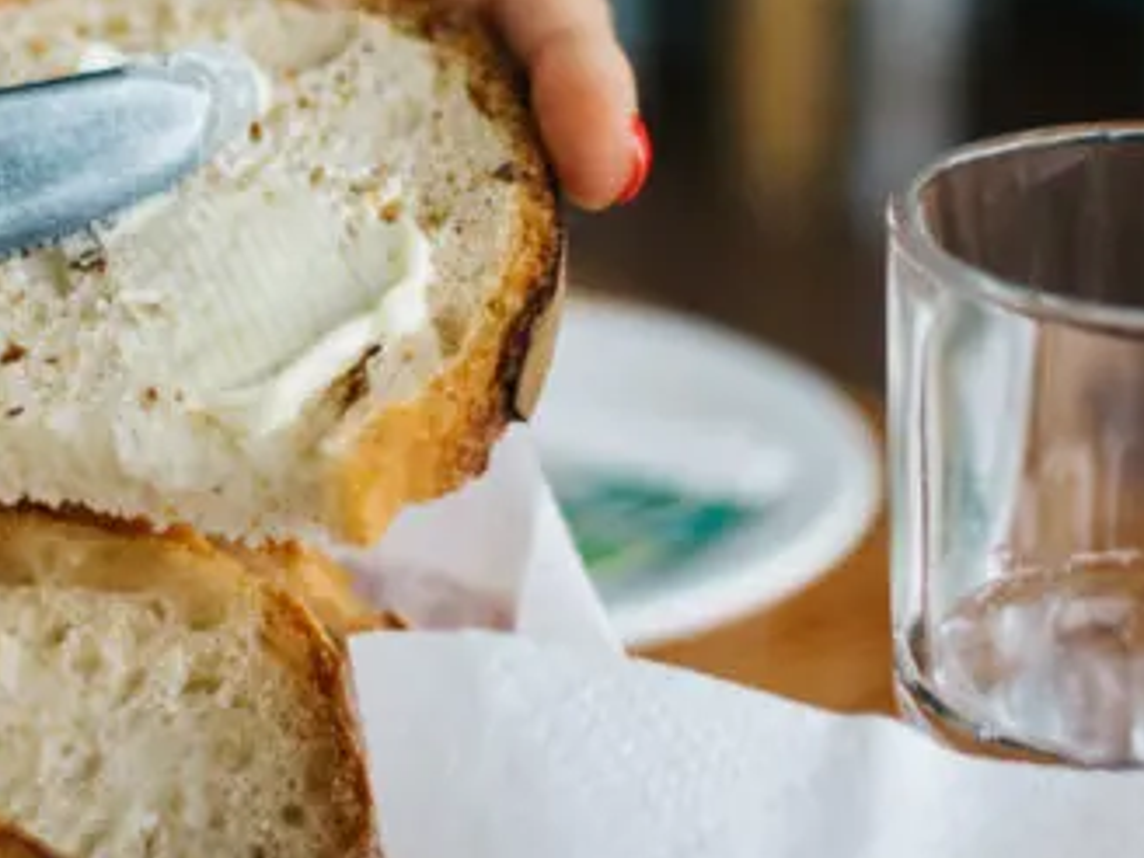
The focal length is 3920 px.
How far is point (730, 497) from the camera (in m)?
0.60
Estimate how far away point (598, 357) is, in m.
0.66
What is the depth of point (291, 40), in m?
0.54
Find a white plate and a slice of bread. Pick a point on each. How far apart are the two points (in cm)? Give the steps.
White plate: at (699, 469), depth ≈ 61.4 cm
Slice of bread: at (193, 273), depth ≈ 48.6 cm
Offset in the image plane ≈ 8.0 cm
Depth offset = 61.4 - 48.6 = 12.8 cm
Straight-line distance = sqrt(offset in the image plane^2 + depth offset^2) = sqrt(8.0^2 + 12.8^2) = 15.1 cm
